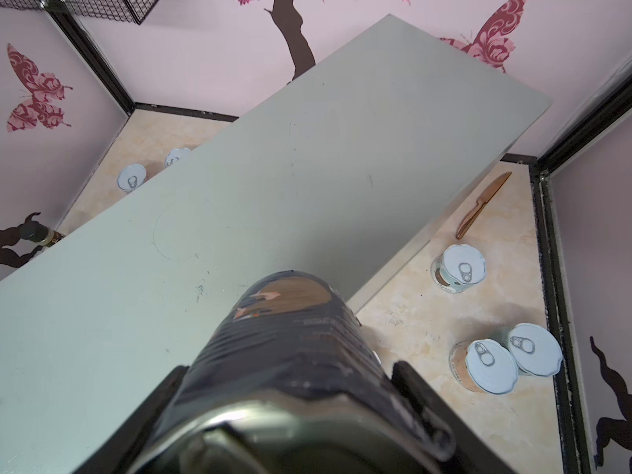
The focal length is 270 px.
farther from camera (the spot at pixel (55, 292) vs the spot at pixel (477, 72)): The spot at pixel (477, 72)
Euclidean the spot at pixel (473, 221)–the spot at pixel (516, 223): 8.5 centimeters
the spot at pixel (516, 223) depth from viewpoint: 61.5 centimeters
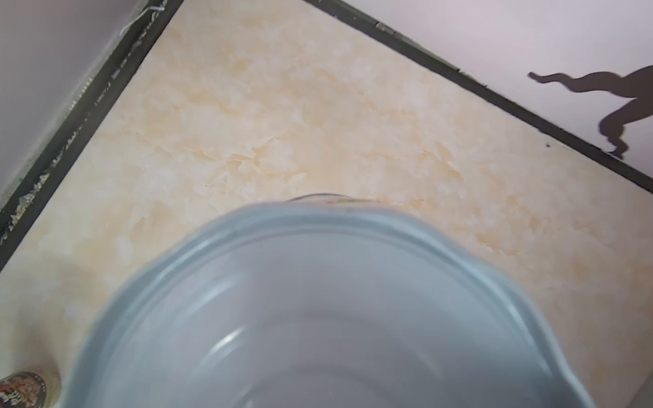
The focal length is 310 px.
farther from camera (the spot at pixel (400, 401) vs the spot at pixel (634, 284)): The spot at pixel (634, 284)
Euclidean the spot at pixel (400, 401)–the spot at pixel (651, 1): 42.2 centimeters
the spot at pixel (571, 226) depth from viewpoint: 39.3 centimeters
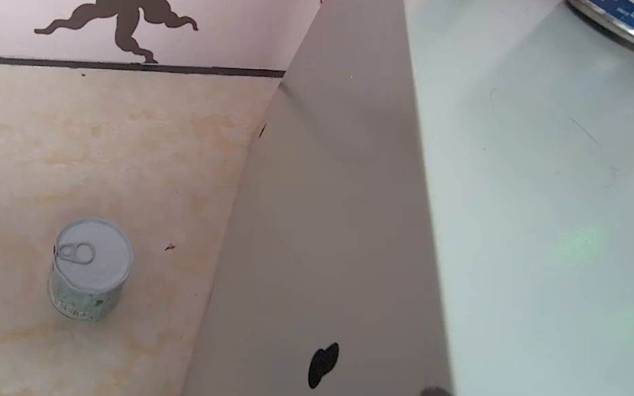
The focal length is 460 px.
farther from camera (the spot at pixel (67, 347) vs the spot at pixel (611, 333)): The spot at pixel (67, 347)
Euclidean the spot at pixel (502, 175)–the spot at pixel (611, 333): 5.8 centimeters
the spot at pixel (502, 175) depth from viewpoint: 20.1 centimeters
